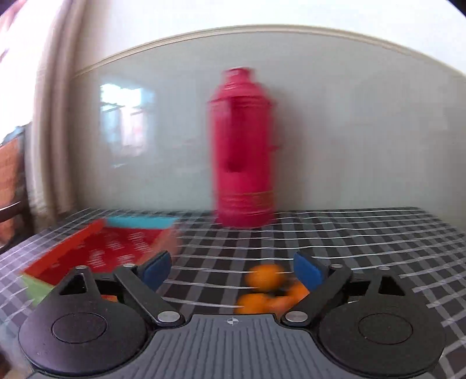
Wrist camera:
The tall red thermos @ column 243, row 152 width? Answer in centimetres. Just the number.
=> 14.1
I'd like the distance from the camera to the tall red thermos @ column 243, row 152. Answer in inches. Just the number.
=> 16.7
